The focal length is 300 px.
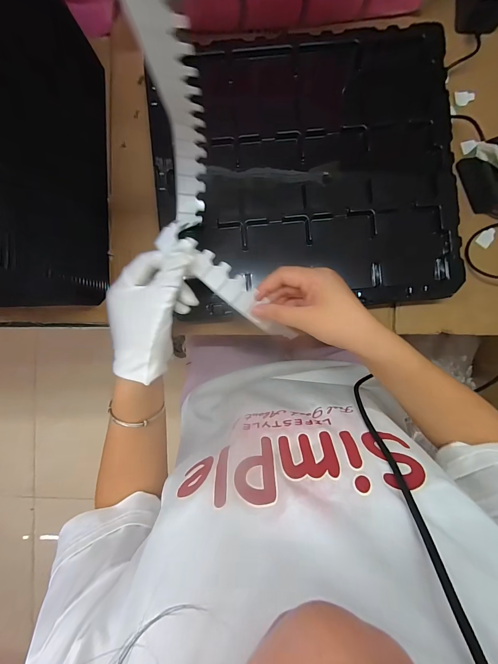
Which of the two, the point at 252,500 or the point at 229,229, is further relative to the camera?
the point at 229,229

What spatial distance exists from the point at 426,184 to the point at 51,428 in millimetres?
1424

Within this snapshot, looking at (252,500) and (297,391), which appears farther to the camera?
(297,391)

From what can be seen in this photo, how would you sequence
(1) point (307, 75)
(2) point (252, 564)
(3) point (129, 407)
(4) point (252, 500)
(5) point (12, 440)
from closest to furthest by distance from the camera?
(2) point (252, 564) < (4) point (252, 500) < (3) point (129, 407) < (1) point (307, 75) < (5) point (12, 440)

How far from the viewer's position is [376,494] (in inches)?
9.02

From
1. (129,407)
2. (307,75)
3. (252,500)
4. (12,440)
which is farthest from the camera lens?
(12,440)

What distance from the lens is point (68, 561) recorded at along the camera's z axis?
28.6cm

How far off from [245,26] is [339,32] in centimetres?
13.3

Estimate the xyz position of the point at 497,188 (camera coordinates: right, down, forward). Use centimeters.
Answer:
(30.7, -17.7, 37.1)

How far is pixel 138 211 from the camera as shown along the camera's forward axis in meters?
0.435

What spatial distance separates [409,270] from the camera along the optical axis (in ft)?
1.280

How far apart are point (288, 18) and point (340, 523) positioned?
58.3cm

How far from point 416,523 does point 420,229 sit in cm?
33.2

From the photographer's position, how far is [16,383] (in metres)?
1.846

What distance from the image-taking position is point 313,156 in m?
0.380

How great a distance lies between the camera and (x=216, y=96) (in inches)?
14.71

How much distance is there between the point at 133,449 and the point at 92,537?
8.7 cm

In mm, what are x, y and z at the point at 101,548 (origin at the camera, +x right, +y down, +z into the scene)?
(-141, 206, 286)

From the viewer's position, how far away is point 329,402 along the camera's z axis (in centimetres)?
35.7

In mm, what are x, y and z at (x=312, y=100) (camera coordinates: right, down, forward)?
(80, -291, 377)

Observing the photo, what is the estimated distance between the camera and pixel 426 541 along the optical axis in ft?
0.628

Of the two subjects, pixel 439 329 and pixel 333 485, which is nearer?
pixel 333 485

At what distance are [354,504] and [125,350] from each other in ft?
0.786
